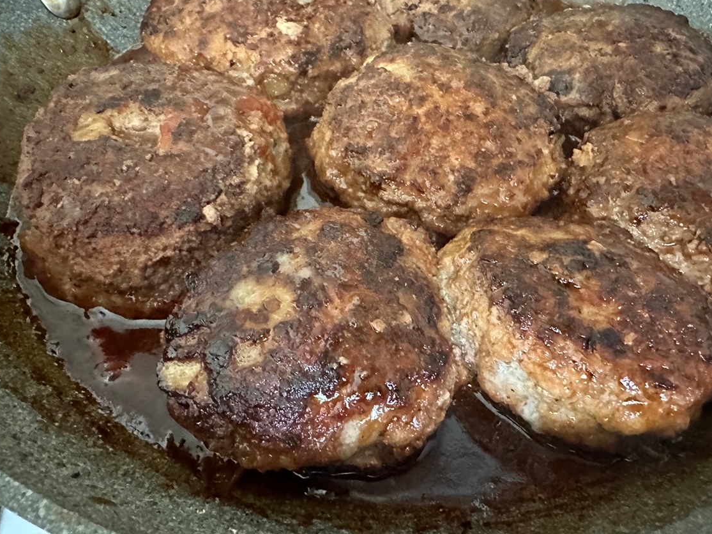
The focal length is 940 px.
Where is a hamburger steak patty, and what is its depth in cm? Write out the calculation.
Pixel: (313, 346)
Endpoints: (168, 395), (440, 302)
Span in the image = √((440 − 168)² + (395 − 302)²) = 287 px
Physical span ≈ 9.0 cm
Depth = focal length × physical span / span in the image = 940 × 9.0 / 287 = 29.5 cm
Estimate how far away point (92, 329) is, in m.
0.330
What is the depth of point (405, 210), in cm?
34.7
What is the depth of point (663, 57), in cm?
38.4
